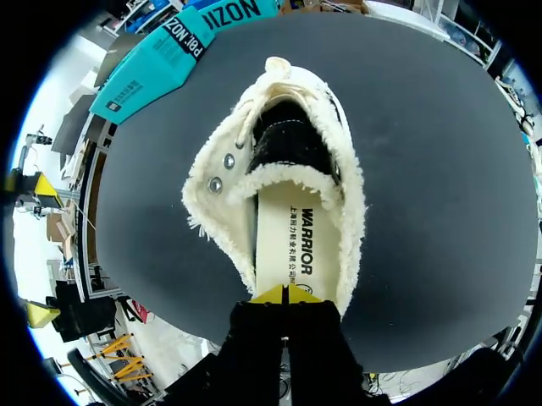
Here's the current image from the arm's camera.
**Question:** Tell me the distance from the viewpoint to the point at (178, 228).
A. 20.8 centimetres
B. 34.1 centimetres
**Answer:** A. 20.8 centimetres

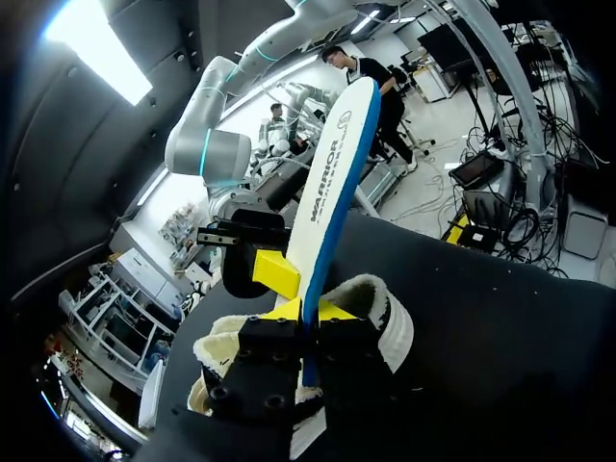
**Question:** Tell me the distance from the viewpoint to the insole at (332, 164).
A. 10.0 centimetres
B. 20.0 centimetres
**Answer:** A. 10.0 centimetres

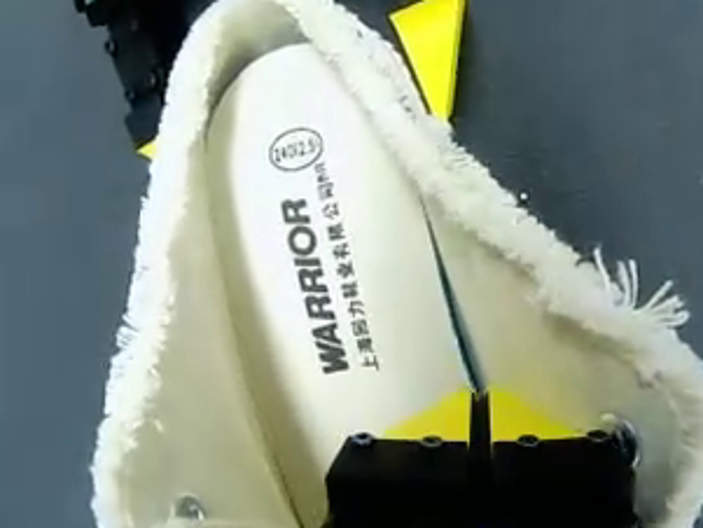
**Question:** Tell me the distance from the viewpoint to the insole at (328, 295).
A. 12.8 centimetres
B. 6.7 centimetres
**Answer:** A. 12.8 centimetres

